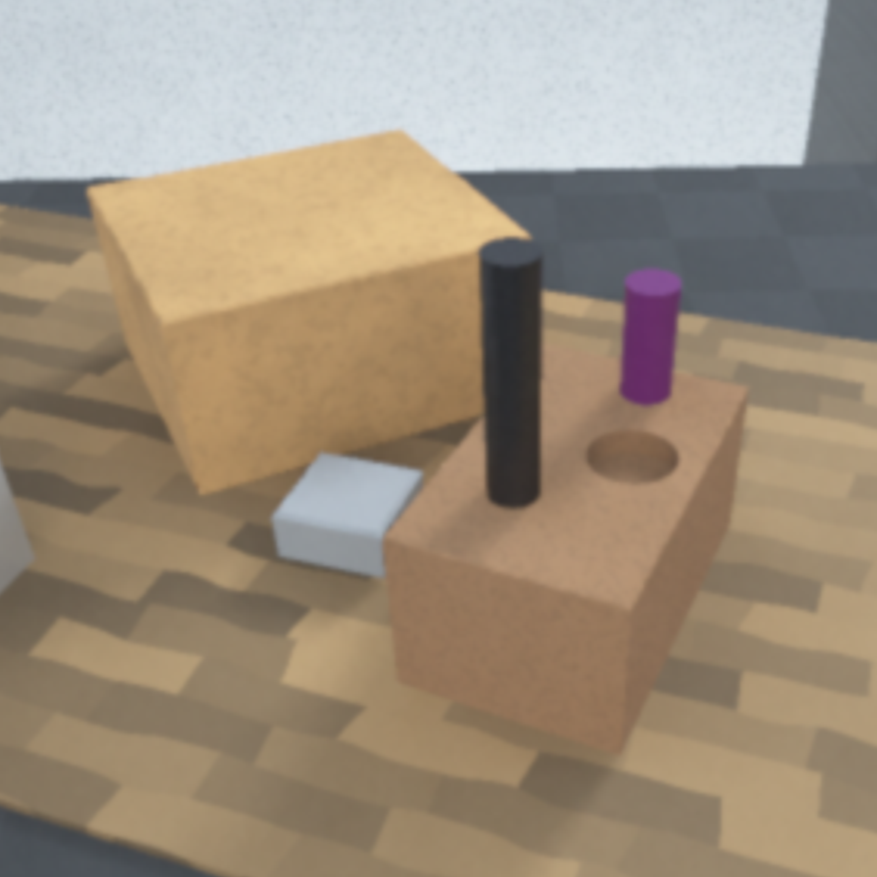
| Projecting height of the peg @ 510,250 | 6 cm |
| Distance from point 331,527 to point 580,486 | 7 cm |
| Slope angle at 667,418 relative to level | 2° |
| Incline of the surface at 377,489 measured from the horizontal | 0° |
